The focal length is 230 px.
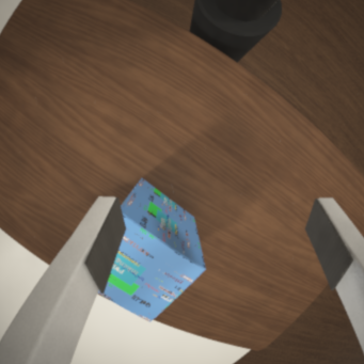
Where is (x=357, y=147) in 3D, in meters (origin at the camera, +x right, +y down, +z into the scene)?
(0.963, -0.186, 1.009)

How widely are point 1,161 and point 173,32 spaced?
0.798 ft

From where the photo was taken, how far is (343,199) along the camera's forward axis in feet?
0.798

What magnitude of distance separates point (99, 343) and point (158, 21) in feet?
1.449

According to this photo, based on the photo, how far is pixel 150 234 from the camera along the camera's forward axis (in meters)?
0.139

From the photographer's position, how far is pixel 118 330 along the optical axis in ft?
0.923

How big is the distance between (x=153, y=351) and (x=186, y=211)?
0.818ft

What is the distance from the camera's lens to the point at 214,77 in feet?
0.684

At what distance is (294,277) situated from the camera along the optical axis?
26.7cm

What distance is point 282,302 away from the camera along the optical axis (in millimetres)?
277

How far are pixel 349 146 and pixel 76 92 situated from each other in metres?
1.292

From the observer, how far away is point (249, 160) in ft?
0.750

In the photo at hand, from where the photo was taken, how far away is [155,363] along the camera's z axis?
0.303 meters

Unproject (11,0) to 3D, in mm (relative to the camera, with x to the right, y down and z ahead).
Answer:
(-227, -228, 173)

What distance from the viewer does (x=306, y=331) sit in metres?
1.324

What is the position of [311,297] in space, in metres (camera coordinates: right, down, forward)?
(0.190, 0.175, 0.279)

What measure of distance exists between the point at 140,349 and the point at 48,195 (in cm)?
26.6
